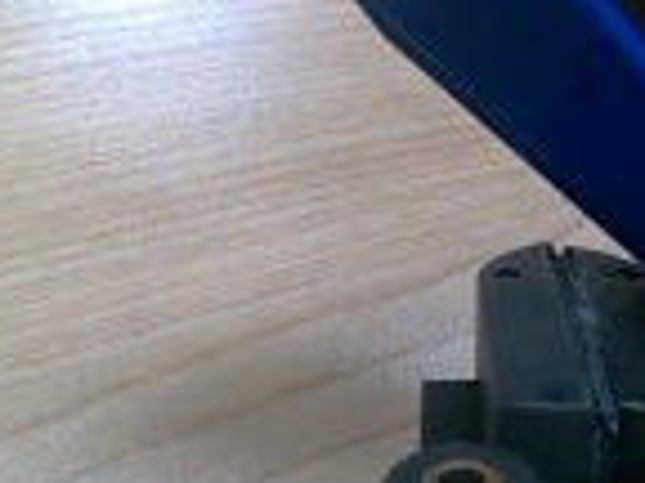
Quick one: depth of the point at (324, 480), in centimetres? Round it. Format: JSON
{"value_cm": 11}
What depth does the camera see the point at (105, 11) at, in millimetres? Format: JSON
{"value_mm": 158}
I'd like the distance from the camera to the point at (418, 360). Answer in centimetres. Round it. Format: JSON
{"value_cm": 12}
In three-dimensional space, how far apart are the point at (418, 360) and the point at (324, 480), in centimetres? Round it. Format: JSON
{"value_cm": 2}
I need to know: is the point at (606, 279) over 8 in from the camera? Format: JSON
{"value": false}
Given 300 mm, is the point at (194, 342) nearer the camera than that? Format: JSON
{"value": true}
